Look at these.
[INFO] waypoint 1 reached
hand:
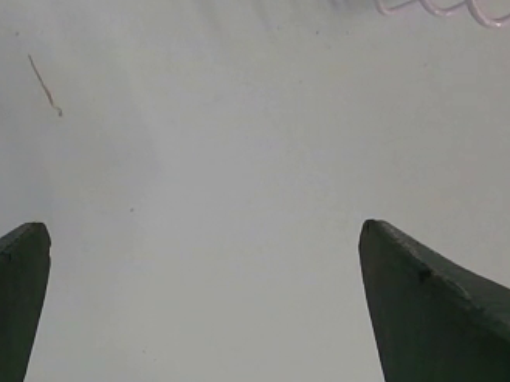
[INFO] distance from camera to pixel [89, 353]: 249 mm.
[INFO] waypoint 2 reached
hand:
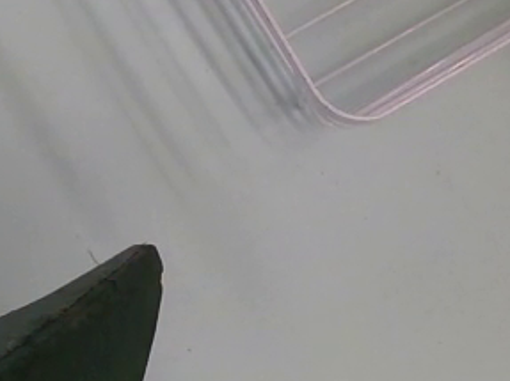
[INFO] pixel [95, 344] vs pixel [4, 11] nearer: Pixel [95, 344].
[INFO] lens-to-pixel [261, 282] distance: 363 mm.
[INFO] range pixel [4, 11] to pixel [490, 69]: 259 mm.
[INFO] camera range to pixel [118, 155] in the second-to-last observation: 242 mm.
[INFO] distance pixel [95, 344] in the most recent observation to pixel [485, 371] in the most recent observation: 296 mm.
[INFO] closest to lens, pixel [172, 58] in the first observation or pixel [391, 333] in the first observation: Pixel [391, 333] in the first observation.
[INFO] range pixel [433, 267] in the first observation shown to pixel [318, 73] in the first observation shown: 181 mm.
